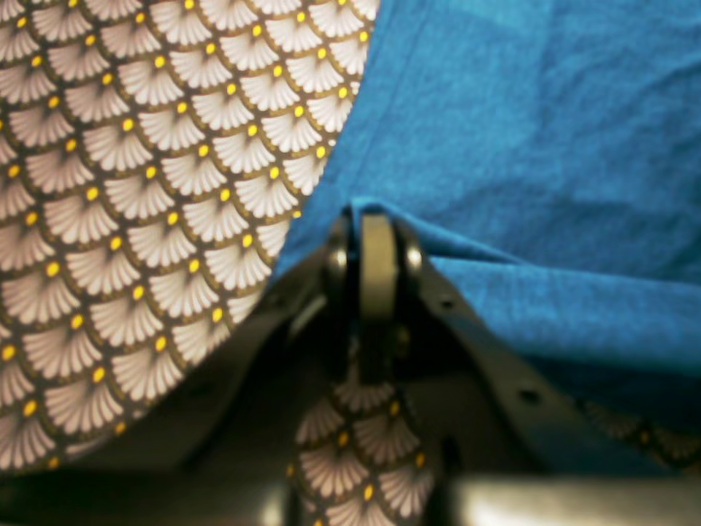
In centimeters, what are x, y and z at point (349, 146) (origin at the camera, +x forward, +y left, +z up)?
(22.1, 0.0, 6.5)

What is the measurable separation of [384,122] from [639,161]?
160mm

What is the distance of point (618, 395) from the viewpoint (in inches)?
7.72

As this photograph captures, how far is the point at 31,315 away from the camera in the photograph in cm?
18.6

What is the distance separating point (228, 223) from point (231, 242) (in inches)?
0.42

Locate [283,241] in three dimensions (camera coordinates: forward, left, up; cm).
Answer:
(20.9, 3.5, 1.1)

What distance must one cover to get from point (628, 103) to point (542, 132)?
0.219ft

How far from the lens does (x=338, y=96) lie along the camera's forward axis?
9.06 inches

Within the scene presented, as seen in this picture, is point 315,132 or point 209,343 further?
point 315,132

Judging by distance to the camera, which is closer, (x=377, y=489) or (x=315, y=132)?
(x=377, y=489)

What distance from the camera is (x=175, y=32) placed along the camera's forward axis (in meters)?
0.225

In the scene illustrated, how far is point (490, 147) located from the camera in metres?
0.228

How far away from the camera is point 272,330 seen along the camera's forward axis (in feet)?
0.252

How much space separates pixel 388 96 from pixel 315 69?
0.147 ft

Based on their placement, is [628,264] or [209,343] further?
[628,264]

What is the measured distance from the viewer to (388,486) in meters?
0.187

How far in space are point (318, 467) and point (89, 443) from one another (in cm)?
10.2

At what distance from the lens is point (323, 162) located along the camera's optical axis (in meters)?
0.220

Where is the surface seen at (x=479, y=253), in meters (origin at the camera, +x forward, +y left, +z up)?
(0.208, -0.068, 0.005)

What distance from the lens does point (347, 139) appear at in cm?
22.2

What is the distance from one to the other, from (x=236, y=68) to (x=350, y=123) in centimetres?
7.2
